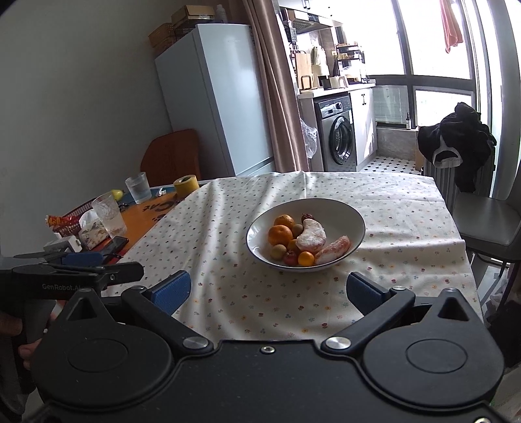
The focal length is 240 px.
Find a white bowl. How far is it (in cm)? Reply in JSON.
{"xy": [339, 219], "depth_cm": 44.8}
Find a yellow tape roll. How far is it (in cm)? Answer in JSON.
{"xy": [185, 185], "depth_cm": 75.6}
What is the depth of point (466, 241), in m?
0.757
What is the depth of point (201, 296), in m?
0.368
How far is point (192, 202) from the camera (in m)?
0.699
